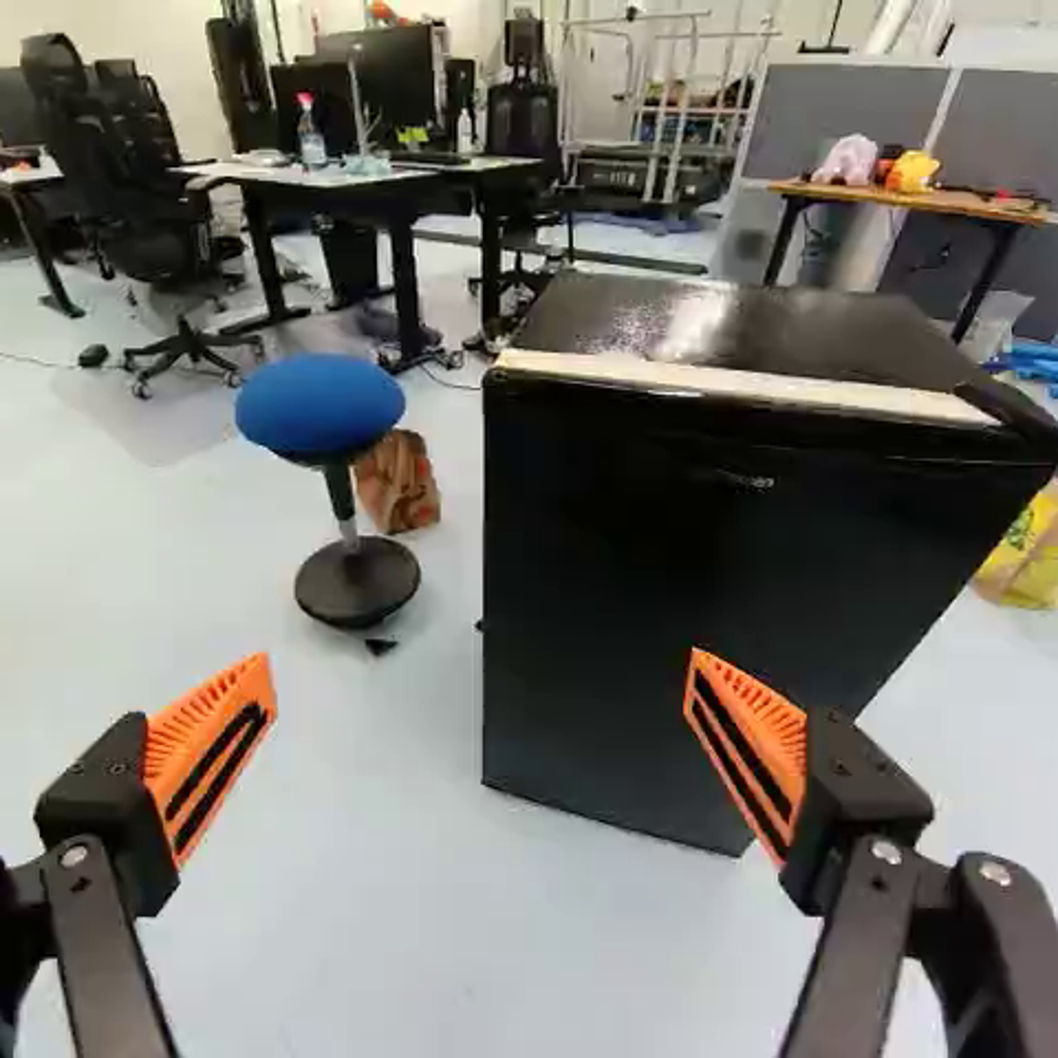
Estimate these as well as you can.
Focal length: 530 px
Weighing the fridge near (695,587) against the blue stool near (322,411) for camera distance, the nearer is the fridge.
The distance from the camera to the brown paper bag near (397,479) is 143.1 cm.
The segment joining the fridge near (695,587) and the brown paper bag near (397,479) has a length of 101.1 cm.
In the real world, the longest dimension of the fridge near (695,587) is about 92.8 cm.
